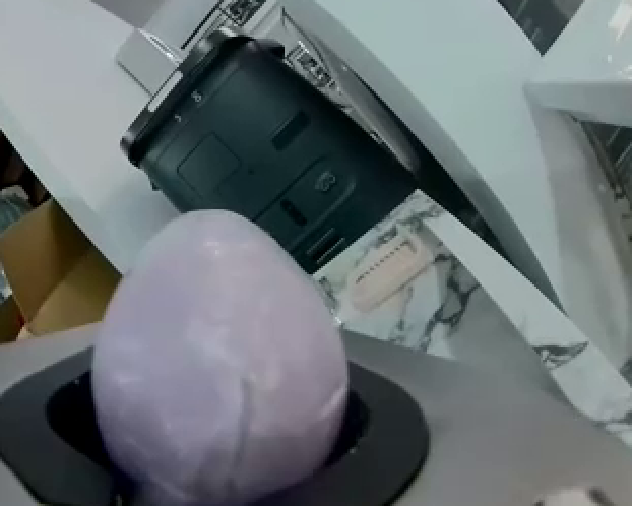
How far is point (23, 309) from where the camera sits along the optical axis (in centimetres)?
60.3

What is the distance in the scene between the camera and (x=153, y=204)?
1003 millimetres

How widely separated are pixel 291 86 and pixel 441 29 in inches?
17.31

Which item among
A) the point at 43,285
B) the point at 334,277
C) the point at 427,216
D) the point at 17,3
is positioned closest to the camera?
the point at 427,216

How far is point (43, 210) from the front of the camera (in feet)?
2.208

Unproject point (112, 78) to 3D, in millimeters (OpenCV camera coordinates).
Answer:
(-1152, -993, 1311)

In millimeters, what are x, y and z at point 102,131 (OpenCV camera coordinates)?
(-854, -470, 968)

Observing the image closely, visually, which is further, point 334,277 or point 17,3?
point 17,3

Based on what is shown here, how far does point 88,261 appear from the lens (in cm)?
89.2

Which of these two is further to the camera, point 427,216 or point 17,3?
point 17,3

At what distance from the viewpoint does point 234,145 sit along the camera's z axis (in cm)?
73.6

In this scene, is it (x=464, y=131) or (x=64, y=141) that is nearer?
(x=464, y=131)

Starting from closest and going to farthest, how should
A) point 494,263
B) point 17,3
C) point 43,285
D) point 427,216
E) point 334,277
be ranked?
point 494,263
point 427,216
point 334,277
point 43,285
point 17,3

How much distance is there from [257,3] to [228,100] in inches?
177.32

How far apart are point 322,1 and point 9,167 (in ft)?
8.250

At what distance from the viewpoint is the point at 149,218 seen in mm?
945

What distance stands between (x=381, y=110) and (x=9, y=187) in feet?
6.925

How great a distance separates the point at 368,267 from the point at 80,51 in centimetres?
194.4

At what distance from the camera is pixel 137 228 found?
869 mm

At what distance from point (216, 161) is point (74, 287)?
632 millimetres

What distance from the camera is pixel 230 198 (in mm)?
789

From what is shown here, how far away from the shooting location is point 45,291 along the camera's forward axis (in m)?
0.701

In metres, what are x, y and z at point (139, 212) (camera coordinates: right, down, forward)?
(-0.590, -0.117, 0.918)
